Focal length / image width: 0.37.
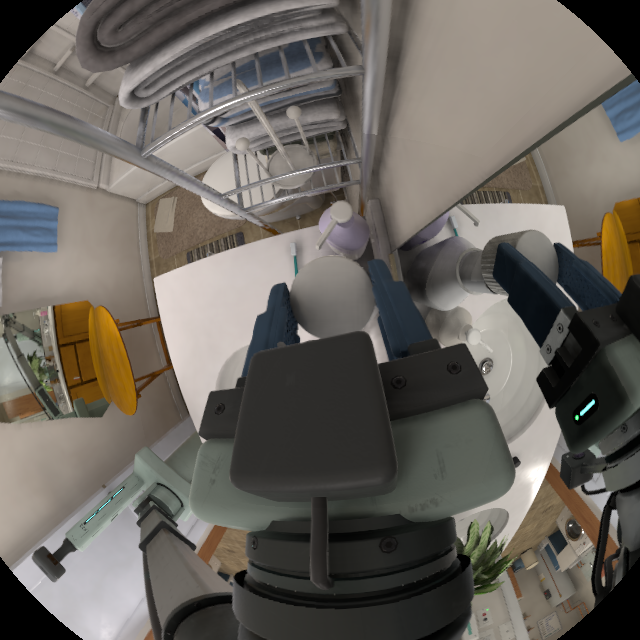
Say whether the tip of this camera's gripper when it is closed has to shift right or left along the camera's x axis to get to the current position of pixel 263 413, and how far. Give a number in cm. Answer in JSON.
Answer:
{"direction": "left", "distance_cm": 1.9}

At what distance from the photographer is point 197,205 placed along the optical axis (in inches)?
53.48

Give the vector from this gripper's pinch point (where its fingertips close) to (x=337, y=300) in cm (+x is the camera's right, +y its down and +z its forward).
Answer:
(0.4, 0.9, -1.0)

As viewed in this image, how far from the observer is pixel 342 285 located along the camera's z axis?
5.70 inches

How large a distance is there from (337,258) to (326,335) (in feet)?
0.16

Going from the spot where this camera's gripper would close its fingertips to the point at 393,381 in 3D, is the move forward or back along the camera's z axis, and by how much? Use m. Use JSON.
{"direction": "back", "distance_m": 0.090}

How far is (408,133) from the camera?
138 millimetres

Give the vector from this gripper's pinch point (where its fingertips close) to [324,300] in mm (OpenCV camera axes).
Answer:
(-4, 9, -9)

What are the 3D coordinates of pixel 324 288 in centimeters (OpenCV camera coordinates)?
(0.3, -1.9, 14.6)

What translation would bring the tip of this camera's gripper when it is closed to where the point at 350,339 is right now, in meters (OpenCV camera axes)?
(0.000, 0.025, -0.102)

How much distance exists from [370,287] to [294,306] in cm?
4.9

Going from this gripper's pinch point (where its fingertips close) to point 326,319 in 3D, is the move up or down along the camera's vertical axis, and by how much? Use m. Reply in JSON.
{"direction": "down", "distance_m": 0.020}

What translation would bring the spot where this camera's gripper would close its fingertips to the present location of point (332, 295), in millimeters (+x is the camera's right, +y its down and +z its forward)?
(0, 6, -10)

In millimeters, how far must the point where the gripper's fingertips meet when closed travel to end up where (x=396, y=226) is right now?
180

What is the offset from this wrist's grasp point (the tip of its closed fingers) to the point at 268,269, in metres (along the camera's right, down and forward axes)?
(-0.114, -0.084, 0.324)

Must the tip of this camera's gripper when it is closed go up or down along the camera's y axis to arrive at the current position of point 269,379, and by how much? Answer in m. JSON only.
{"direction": "down", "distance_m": 0.034}

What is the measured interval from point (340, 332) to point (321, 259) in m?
0.05

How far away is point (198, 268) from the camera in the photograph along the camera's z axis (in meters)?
0.50

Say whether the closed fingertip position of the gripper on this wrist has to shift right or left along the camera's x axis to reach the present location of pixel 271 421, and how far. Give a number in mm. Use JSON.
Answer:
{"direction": "left", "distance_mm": 17}

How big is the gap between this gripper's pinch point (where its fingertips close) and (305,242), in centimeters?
33.5
